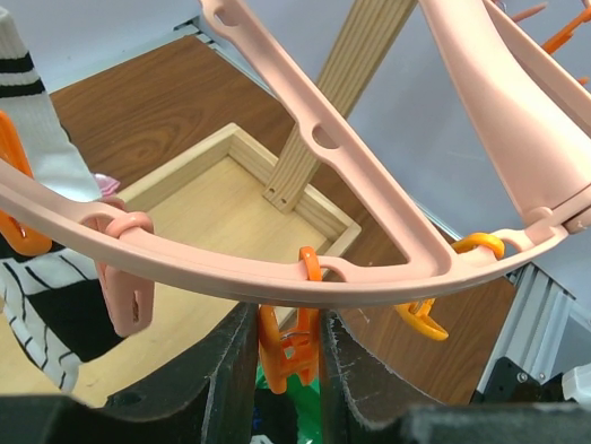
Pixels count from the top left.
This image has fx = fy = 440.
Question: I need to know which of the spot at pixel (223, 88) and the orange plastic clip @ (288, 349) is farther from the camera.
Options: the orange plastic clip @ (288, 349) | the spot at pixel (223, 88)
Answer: the spot at pixel (223, 88)

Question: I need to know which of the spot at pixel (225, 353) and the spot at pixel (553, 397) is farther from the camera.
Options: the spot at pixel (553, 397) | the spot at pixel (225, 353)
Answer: the spot at pixel (553, 397)

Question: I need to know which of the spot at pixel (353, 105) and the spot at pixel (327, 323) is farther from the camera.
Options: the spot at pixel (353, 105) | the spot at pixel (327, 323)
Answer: the spot at pixel (353, 105)

